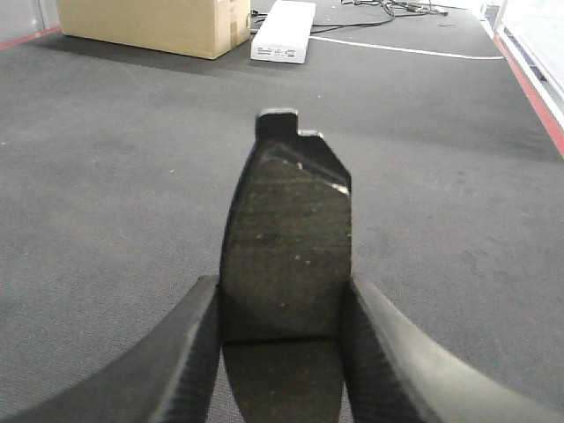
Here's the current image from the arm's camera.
**Question:** Please verify whether the lens is less than 260mm from the spot at 448,315.
**Answer:** No

**Question:** I want to know how far the spot at 427,38 is from the camera. I need it in mm.
**Answer:** Somewhere near 1421mm.

**Question:** distance camera the spot at 435,397
I need it in mm.
**Answer:** The depth is 68mm.

